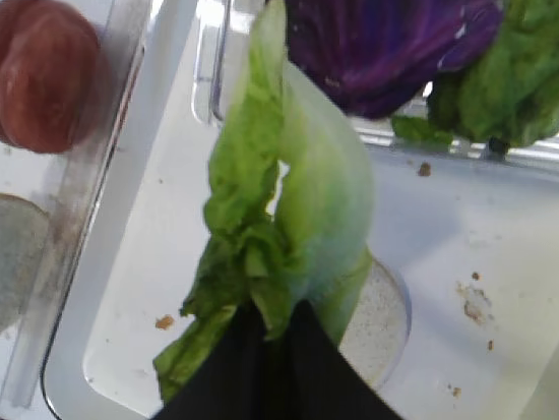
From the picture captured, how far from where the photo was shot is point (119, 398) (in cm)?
30.0

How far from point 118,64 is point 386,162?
15.0cm

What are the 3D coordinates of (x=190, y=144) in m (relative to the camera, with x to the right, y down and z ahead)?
(-0.049, -0.036, 0.272)

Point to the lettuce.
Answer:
[295,207]

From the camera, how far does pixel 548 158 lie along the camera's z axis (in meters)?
0.233

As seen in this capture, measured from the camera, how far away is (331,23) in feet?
0.709

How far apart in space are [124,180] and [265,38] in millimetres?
188

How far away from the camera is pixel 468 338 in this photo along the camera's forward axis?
252 mm

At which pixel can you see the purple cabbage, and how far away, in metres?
(387, 33), 0.206 metres

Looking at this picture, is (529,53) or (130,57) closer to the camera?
(529,53)

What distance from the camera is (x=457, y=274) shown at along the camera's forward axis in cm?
25.0

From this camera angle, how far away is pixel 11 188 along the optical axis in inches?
11.64

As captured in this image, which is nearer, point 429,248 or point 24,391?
point 429,248

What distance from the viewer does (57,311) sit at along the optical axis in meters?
0.293

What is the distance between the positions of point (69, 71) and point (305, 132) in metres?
0.170

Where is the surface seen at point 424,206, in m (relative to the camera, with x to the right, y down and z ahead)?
(0.072, -0.002, 0.249)

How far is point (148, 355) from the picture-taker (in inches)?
11.46

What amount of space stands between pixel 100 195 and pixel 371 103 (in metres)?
0.158
